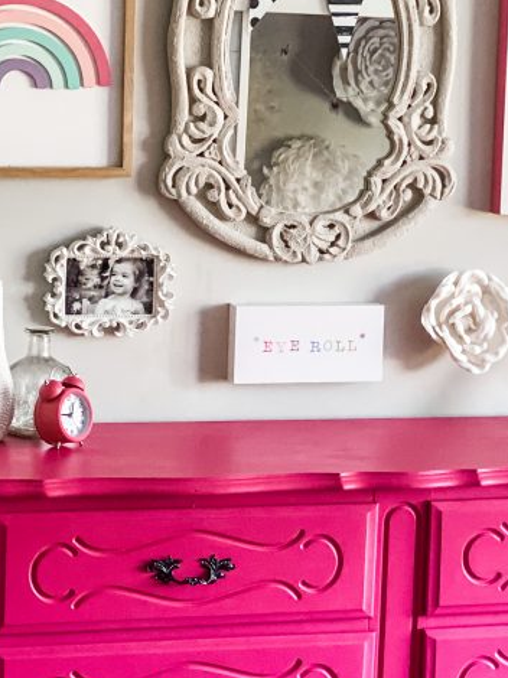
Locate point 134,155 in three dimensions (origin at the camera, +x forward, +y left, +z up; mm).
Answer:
(2908, 198, 306)

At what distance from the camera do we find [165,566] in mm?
2543

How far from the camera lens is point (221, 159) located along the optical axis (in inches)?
115

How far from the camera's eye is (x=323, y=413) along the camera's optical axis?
3.04 m

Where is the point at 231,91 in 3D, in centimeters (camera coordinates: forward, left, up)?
(290, 4, 41)

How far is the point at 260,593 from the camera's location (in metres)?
2.59

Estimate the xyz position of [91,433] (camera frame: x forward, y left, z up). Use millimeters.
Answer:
(2821, 261, -152)

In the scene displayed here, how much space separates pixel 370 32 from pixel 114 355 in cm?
70

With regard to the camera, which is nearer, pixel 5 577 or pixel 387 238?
pixel 5 577

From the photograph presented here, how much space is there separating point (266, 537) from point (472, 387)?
67 cm

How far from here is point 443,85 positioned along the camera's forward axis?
2.99 m

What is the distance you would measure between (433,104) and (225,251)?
44 cm

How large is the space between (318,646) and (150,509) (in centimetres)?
34

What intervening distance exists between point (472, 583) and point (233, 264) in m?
0.69

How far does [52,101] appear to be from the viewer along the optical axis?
2846mm

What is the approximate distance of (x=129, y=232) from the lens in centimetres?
292

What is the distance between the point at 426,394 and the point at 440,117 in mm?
489

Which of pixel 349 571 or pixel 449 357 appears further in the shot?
pixel 449 357

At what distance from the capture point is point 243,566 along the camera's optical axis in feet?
8.45

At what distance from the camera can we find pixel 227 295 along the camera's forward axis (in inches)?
117
